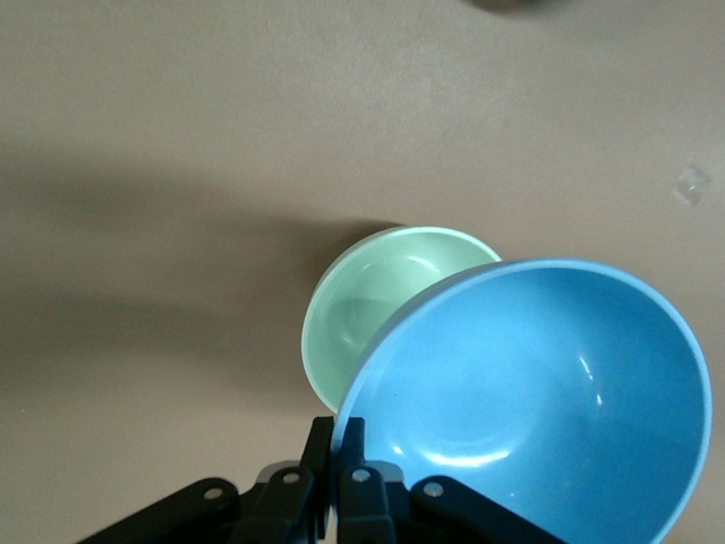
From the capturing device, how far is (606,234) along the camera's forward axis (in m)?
0.329

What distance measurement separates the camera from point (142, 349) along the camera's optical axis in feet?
0.917

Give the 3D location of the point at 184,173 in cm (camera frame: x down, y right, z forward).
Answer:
(-5.9, -10.4, 25.0)

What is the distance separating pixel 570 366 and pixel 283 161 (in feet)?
0.615

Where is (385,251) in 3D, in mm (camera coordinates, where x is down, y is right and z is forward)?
(-16, 12, 269)

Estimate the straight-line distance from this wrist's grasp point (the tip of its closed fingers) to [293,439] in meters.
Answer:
0.182

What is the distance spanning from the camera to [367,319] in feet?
0.953

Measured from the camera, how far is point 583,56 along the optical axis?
27.8 centimetres

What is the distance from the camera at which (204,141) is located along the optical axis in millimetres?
246

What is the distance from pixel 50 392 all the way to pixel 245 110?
0.215m

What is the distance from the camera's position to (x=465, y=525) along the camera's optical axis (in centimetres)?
9.6

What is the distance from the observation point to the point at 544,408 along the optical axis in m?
0.182

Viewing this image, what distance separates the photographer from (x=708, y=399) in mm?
147

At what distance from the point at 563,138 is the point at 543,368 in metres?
0.185

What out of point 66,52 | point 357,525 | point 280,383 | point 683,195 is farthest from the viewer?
point 683,195

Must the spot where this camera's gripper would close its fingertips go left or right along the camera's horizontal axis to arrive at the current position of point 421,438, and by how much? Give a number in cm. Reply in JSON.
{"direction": "right", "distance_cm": 3.4}

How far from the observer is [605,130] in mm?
300

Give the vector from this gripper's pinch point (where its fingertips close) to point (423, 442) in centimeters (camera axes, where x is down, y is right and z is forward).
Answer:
(0.7, 3.4, 1.8)

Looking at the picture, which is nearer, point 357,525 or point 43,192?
point 357,525

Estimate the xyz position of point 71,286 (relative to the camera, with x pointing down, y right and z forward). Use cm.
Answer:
(0.5, -17.4, 25.7)

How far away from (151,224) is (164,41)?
99mm

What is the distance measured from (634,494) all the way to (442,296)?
10.9 cm

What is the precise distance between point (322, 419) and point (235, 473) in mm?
211

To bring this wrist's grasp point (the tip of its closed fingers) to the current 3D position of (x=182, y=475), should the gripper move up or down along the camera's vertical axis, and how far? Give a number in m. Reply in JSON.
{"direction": "down", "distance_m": 0.083}

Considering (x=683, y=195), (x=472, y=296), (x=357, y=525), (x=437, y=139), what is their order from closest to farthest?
(x=357, y=525), (x=472, y=296), (x=437, y=139), (x=683, y=195)

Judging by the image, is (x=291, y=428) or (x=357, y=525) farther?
(x=291, y=428)

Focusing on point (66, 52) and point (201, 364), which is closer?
point (66, 52)
